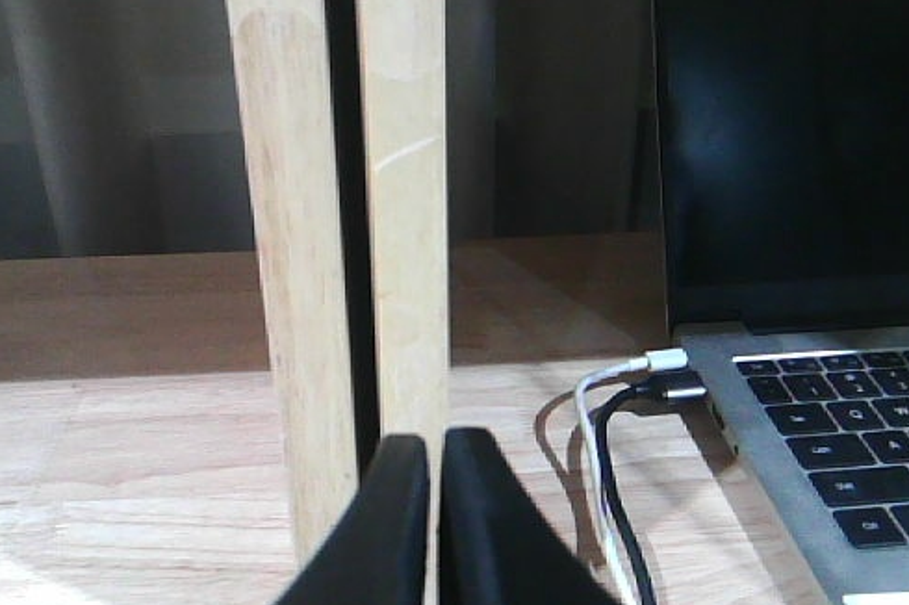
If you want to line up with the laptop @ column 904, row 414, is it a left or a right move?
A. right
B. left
A
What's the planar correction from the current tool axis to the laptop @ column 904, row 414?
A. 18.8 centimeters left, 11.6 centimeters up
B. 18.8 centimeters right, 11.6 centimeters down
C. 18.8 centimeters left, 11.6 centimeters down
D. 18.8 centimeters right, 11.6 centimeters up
B
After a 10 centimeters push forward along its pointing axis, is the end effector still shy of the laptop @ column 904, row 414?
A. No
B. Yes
B
